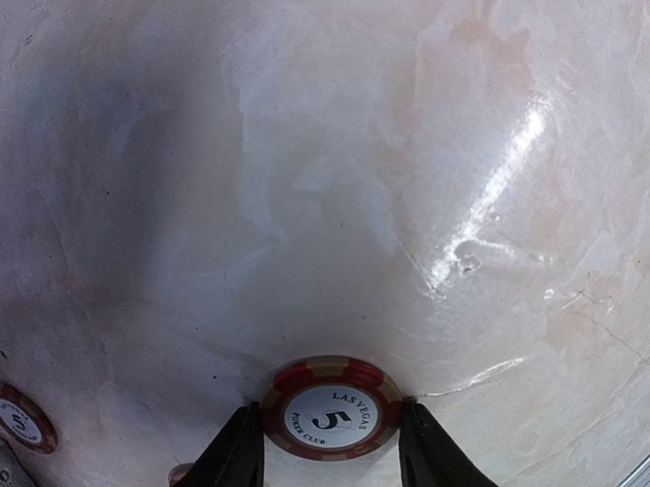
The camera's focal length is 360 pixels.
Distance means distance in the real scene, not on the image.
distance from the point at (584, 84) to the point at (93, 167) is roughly 12.1 centimetres
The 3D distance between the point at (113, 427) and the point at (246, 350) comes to 6.7 centimetres.
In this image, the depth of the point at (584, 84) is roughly 6.6 centimetres.
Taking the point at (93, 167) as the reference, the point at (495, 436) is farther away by 2.6 centimetres.
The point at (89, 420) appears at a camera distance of 9.9 centimetres.
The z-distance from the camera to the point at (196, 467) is 6.2 centimetres.
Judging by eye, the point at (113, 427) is 9.9 centimetres from the camera.
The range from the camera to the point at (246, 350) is 8.7 centimetres.
